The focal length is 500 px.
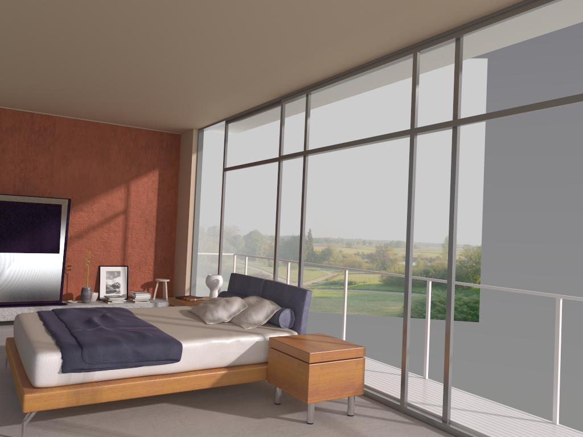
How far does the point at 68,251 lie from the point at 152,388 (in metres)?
4.81

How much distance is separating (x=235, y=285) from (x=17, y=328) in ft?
7.74

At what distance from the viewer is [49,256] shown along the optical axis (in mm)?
7386

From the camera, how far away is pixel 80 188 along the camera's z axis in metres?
8.03

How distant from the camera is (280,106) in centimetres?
625

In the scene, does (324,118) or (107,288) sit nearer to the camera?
(107,288)

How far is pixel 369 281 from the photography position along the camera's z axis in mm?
24673

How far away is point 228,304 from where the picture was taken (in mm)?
5095

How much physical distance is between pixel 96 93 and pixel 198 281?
1998 centimetres

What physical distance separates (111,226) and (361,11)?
5.94 meters

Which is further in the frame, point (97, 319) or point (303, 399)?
point (97, 319)

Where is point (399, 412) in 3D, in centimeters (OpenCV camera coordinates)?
(91, 164, 427)

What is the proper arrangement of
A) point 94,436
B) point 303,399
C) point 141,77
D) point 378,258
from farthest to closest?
point 378,258 > point 141,77 > point 303,399 > point 94,436

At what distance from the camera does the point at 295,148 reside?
83.2ft

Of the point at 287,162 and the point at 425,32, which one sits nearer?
the point at 425,32

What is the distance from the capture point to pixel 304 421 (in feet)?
13.1

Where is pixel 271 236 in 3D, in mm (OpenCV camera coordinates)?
(-986, 929, 25355)

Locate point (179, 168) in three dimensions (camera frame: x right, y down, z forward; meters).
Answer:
(-1.97, -0.89, 8.91)

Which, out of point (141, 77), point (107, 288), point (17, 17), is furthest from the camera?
point (107, 288)

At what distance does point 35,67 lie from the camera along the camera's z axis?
18.0 feet

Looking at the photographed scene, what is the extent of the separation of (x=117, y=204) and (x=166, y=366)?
4942 millimetres

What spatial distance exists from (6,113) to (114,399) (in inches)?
219

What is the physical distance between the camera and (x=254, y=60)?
195 inches
